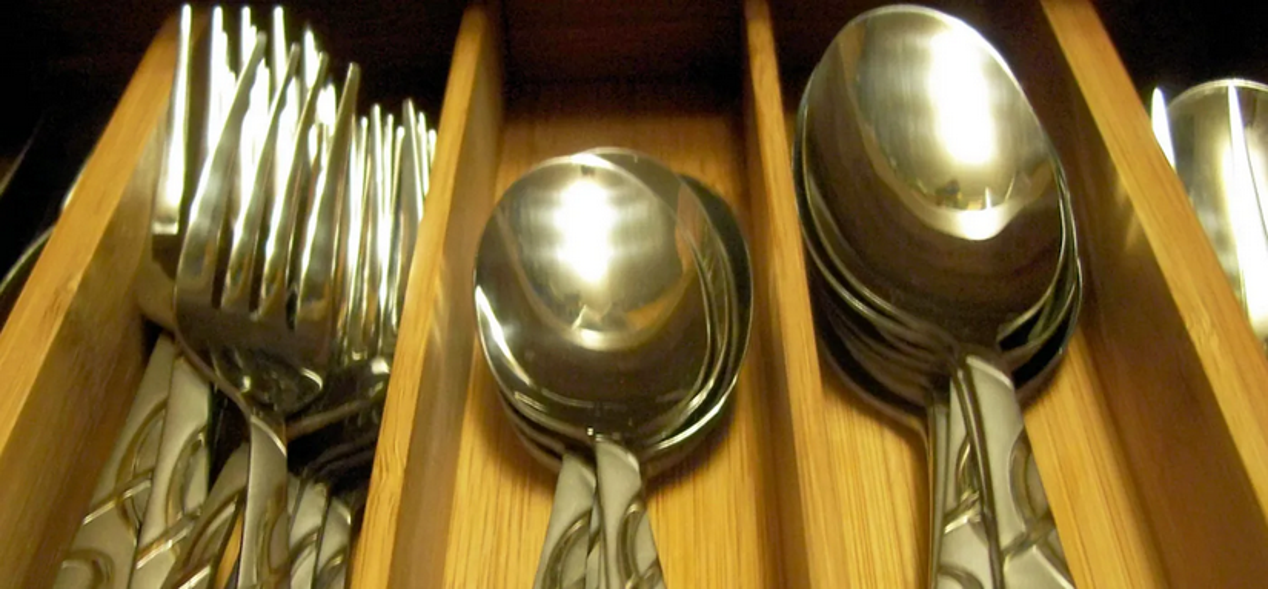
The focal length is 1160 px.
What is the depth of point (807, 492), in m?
0.159
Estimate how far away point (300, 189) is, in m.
0.194
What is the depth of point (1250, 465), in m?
0.152
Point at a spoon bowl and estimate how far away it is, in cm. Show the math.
Position in the image: (592, 303)
Endpoints: (546, 165), (635, 435)
Apparent size = sqrt((635 - 546)^2 + (435 - 165)^2) = 284 px
True size ≈ 4.8 cm
Depth = focal length * true size / apparent size = 1160 * 4.8 / 284 = 19.6 cm
